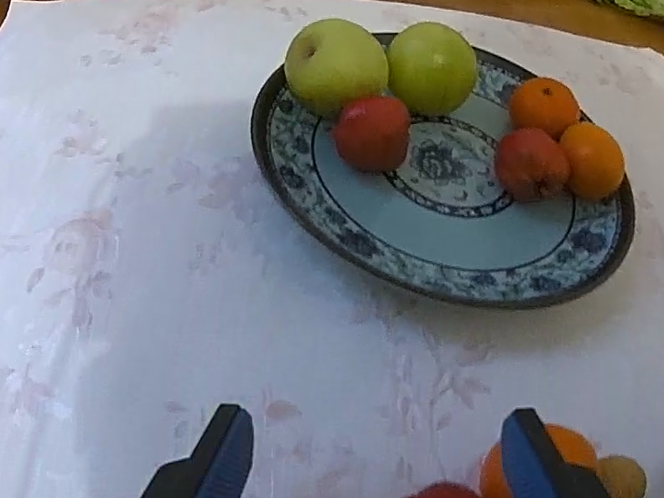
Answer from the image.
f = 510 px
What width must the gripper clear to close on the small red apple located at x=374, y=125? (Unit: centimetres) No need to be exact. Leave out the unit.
3
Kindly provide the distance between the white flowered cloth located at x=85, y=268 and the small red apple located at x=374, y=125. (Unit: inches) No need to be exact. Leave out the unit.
5
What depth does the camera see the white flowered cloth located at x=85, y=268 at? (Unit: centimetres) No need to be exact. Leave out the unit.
17
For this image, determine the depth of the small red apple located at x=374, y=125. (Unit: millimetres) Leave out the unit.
192
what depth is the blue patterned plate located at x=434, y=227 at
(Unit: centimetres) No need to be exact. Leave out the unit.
20
